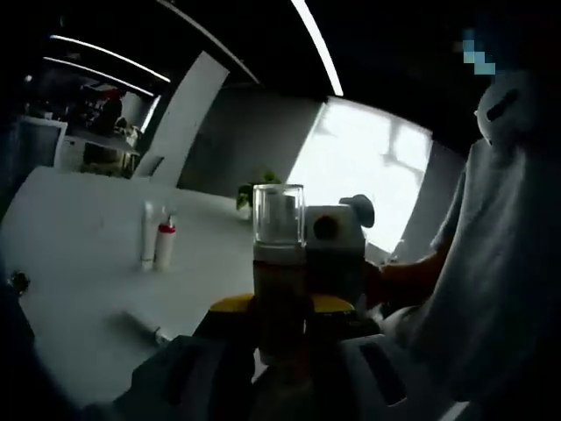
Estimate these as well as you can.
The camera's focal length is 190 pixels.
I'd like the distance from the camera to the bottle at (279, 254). From the look of it, the bottle at (279, 254) is 0.10 m from the camera.
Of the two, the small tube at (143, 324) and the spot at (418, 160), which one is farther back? Between the small tube at (143, 324) and the spot at (418, 160), the one lying at greater depth is the spot at (418, 160).
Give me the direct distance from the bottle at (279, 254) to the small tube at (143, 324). The straight-line distance between the bottle at (279, 254) and the small tube at (143, 324) is 0.31 m.
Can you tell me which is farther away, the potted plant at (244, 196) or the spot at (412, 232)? Of the potted plant at (244, 196) and the spot at (412, 232), the more distant from the viewpoint is the spot at (412, 232).
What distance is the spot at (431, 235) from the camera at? The depth of the spot at (431, 235) is 1.81 m.
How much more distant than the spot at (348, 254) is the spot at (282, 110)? The camera's distance to the spot at (282, 110) is greater than its distance to the spot at (348, 254) by 2.61 m.
